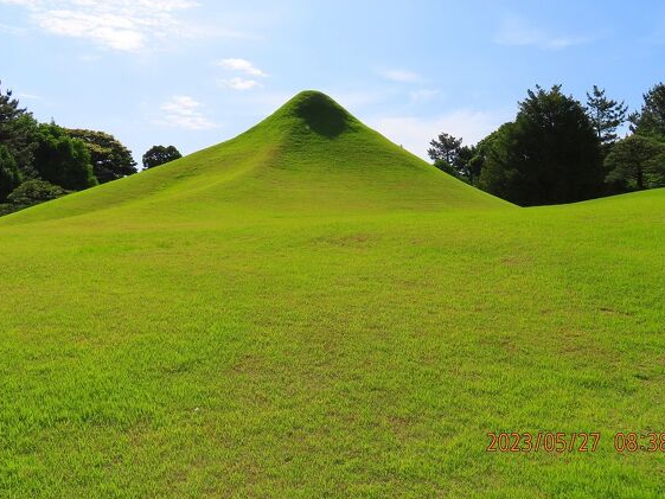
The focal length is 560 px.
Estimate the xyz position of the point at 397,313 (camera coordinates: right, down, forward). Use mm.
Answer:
(921, 904, 7858)

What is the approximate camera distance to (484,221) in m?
15.4

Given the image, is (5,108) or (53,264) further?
(5,108)

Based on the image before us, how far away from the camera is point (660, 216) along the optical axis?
15720 mm

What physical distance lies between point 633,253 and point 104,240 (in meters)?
12.2

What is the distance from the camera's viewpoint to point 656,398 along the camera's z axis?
5509 mm

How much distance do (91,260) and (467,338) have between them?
26.4 feet

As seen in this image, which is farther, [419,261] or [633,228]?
[633,228]

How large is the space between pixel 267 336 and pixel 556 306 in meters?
4.28

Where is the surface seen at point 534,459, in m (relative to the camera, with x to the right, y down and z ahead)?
(1.63, 1.70, 4.51)

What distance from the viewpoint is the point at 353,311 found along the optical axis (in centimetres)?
795

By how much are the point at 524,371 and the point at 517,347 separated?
2.20ft

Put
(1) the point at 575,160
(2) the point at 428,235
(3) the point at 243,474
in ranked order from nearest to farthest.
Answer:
(3) the point at 243,474
(2) the point at 428,235
(1) the point at 575,160

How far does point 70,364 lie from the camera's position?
5977mm

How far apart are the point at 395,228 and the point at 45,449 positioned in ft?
36.0

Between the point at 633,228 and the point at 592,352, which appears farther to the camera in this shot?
the point at 633,228

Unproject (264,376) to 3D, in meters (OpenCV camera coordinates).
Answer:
(-0.71, 1.32, 5.82)

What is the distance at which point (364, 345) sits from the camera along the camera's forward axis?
6.68m

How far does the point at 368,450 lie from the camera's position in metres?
4.57

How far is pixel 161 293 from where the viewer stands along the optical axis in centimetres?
883

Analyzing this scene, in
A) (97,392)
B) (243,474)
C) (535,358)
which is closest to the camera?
(243,474)

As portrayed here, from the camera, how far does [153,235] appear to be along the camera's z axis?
14.8m

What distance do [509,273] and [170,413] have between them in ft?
22.2
